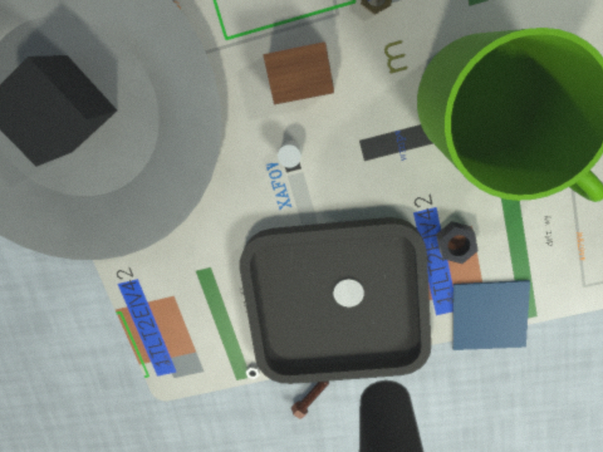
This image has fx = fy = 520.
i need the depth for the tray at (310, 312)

408 millimetres

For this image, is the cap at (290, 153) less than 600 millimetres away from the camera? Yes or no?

Yes

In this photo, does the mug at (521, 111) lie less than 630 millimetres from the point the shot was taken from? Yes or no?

Yes

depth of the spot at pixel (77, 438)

469 millimetres

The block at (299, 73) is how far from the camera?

326 millimetres

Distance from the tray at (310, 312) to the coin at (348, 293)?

34 millimetres

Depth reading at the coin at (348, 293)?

398 millimetres

